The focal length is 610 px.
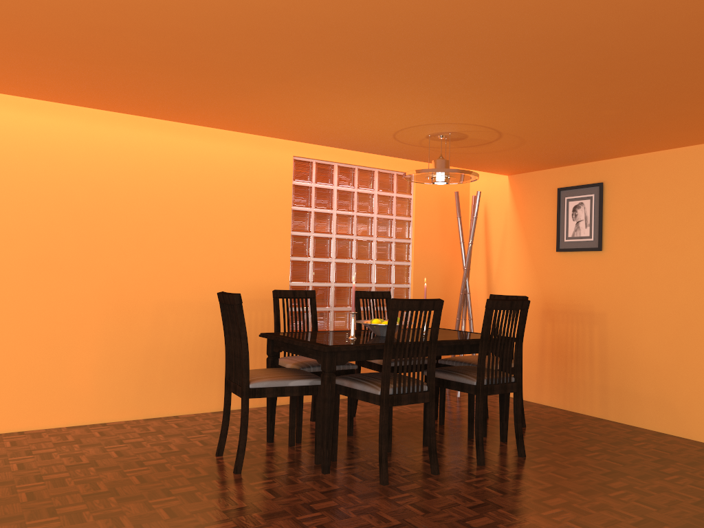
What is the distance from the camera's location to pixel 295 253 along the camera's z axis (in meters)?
4.25

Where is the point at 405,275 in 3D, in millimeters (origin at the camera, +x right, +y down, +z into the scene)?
(423, 89, 4781)

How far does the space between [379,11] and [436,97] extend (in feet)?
3.07

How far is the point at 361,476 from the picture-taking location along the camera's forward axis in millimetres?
2716

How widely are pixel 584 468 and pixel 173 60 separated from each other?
2.60 m

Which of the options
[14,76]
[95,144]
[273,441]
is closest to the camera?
[14,76]

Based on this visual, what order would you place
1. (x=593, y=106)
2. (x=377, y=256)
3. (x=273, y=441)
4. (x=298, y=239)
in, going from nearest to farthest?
(x=593, y=106) → (x=273, y=441) → (x=298, y=239) → (x=377, y=256)

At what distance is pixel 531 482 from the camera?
2703 millimetres

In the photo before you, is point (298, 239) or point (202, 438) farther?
point (298, 239)

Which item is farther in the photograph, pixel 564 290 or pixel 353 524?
pixel 564 290

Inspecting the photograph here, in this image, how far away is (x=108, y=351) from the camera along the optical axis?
3.56 metres

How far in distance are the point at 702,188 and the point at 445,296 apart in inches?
80.6

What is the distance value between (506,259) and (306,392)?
2.46m

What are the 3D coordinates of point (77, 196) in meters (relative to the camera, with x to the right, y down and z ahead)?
(-1.56, -0.39, 3.47)

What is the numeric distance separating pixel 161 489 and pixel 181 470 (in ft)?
0.81

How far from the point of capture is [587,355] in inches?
163

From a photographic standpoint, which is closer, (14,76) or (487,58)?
(487,58)

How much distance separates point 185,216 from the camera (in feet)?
12.5

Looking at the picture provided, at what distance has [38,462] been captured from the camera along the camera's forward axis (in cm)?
279

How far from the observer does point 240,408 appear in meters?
4.00

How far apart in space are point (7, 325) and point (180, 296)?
0.95m

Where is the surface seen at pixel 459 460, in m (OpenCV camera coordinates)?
(0.53, 0.97, 2.99)

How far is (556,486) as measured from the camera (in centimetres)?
266
